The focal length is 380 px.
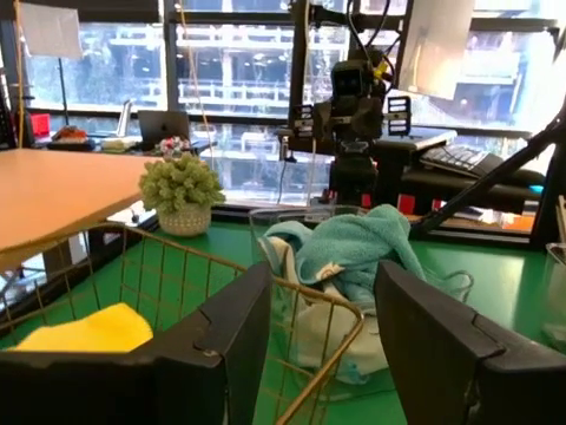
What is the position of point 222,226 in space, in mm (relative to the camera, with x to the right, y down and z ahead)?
(-119, 26, 746)

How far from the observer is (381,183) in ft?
3.52

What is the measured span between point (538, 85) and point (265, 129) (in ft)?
7.09

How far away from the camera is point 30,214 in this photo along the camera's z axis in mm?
719

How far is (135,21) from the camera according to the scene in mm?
3209

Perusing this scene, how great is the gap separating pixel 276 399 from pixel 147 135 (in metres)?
2.30

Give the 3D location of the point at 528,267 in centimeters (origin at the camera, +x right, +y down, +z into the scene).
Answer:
(40.7, 9.1, 63.0)

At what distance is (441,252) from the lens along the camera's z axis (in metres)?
0.67

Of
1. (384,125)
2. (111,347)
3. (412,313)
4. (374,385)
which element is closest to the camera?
(412,313)

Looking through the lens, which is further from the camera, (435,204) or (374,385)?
(435,204)

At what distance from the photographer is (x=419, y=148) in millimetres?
1045

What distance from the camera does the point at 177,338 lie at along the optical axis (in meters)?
0.06

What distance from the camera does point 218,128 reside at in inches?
132.76

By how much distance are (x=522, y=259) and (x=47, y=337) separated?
0.71 meters

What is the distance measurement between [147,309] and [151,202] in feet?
0.78

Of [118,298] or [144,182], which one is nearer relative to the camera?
[118,298]

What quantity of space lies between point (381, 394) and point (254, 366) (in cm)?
30.7

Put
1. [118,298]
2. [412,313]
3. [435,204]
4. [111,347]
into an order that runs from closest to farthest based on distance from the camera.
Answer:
1. [412,313]
2. [111,347]
3. [118,298]
4. [435,204]

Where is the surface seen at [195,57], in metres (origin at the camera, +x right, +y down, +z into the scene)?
(-0.754, -1.328, 3.262)

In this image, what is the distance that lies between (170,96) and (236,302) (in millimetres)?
3583

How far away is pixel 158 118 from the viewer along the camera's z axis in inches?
93.16

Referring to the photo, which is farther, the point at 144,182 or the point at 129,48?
the point at 129,48

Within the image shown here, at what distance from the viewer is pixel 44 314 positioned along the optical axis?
43.1 centimetres
